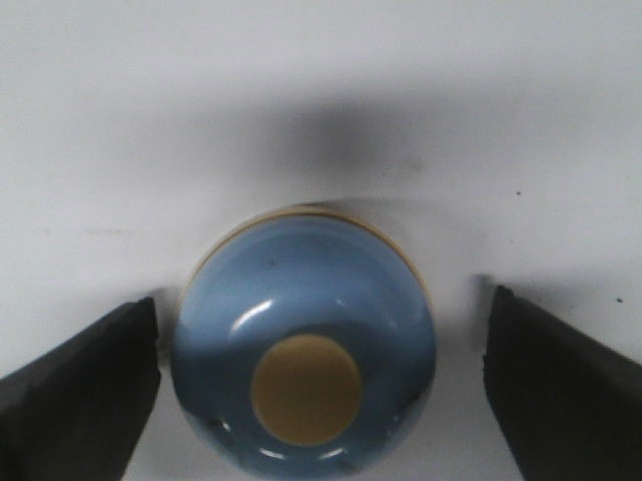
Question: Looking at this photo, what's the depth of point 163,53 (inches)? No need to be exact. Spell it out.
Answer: five inches

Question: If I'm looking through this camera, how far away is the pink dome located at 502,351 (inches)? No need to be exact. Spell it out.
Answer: not in this picture

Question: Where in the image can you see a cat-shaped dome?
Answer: not in this picture

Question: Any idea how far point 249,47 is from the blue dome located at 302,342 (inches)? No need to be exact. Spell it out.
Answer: three inches

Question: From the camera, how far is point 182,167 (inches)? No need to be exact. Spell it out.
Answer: five inches

